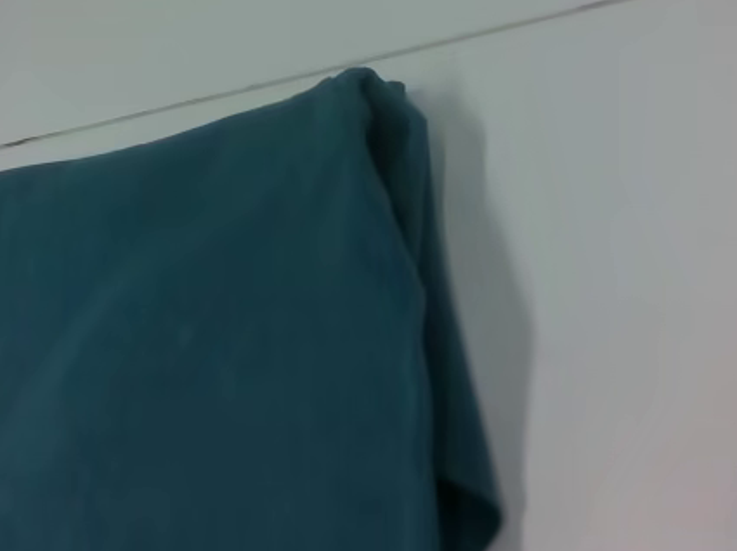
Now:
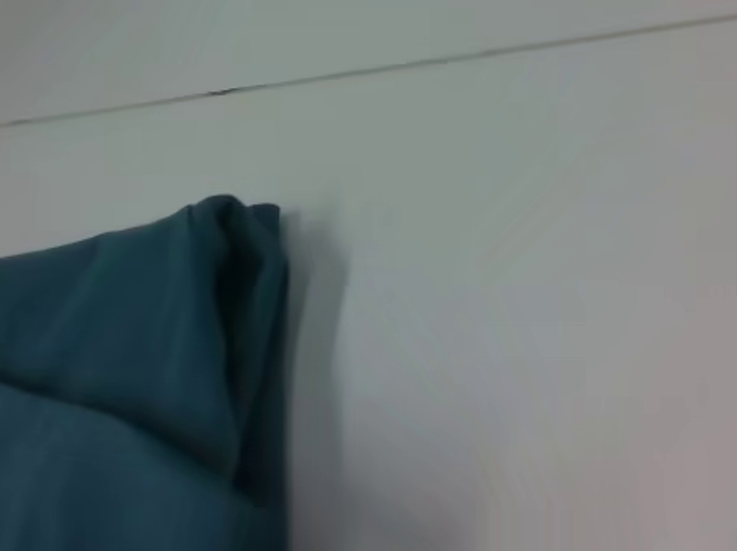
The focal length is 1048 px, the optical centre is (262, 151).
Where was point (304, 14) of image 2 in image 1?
[92, 62]
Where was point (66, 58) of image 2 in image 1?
out of view
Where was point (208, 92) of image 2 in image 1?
[5, 144]
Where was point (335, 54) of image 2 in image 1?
[120, 98]
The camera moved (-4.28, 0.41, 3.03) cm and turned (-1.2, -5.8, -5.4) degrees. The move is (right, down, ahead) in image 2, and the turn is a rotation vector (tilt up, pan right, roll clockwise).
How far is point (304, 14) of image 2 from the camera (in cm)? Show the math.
In image 1: (92, 62)
Lens distortion: small
With the camera's turn undone = (92, 62) rotated by (1.2, 5.8, 5.4) degrees = (209, 30)
Parallax in x = 209 - 304 = -95 px
Pixels from centre = 209 - 262 = -53 px
Depth = (focal length · move right - pixels from centre · move ahead) / parallax = (1048 · (-4.28) - (-53) · 3.03) / (-95) = (-4485.44 - (-160.59)) / (-95) = -4324.85 / (-95) = 45.5 cm
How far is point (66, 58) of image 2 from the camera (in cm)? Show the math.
In image 1: out of view, so can't triangulate
Depth by eye ≈ 51.8 cm
